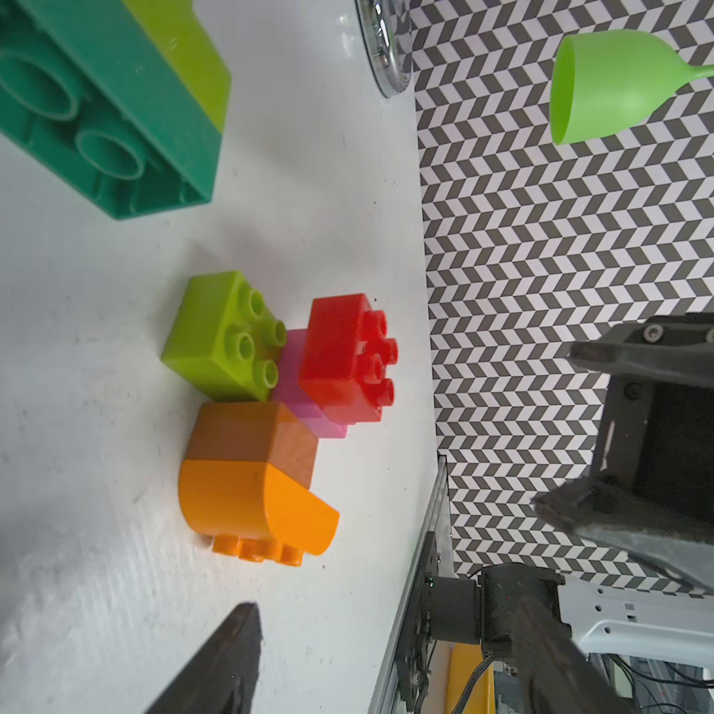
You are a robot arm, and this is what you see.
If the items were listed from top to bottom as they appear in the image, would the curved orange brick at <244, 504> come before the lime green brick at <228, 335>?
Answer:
No
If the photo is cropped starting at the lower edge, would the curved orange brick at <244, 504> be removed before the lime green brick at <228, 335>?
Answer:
Yes
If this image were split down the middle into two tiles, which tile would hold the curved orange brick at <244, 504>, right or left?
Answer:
Left
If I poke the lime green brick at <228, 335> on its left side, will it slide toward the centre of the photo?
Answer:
Yes
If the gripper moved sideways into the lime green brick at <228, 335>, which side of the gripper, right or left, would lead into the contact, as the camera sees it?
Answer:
Left
